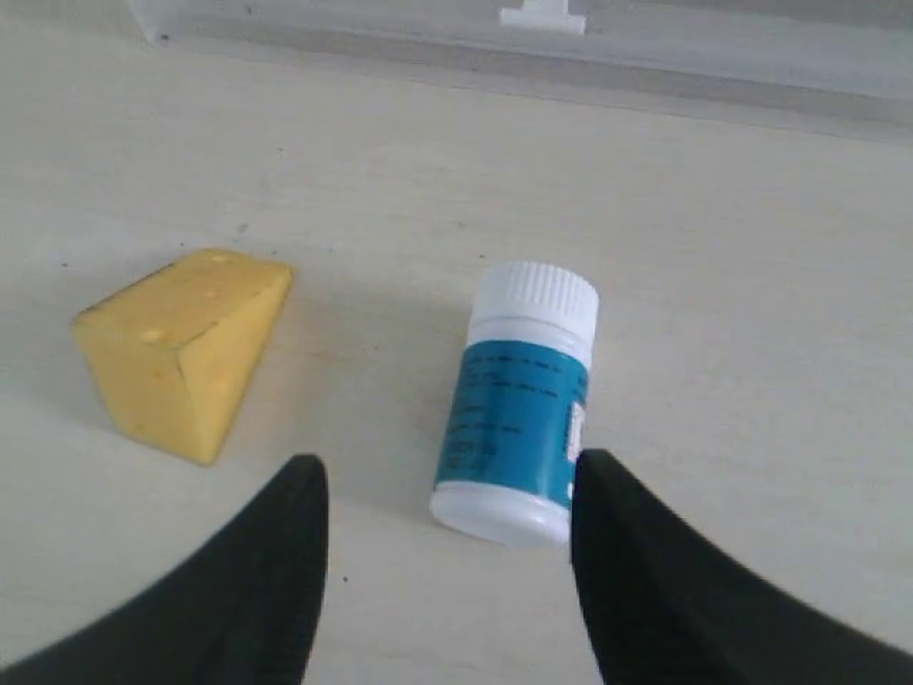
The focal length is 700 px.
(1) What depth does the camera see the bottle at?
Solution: The depth is 6.7 in.
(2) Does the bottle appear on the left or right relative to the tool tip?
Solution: It's right for the bottle.
